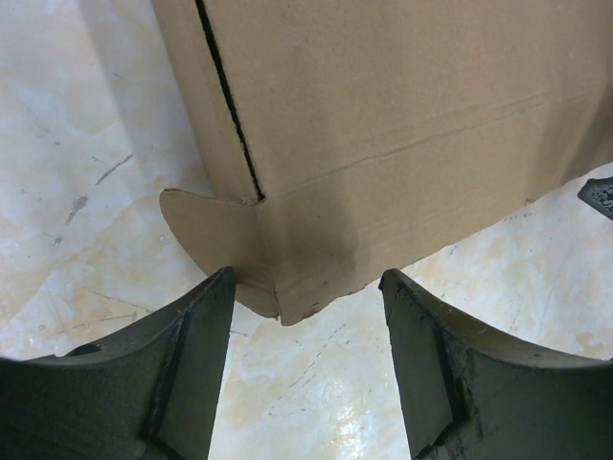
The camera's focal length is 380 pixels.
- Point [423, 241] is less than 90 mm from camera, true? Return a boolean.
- False
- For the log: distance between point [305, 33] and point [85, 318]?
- 152 mm
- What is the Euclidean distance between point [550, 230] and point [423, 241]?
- 185 mm
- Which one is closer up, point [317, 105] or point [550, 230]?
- Point [317, 105]
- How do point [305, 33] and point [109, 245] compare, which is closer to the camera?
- Point [305, 33]
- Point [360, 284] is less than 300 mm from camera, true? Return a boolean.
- True
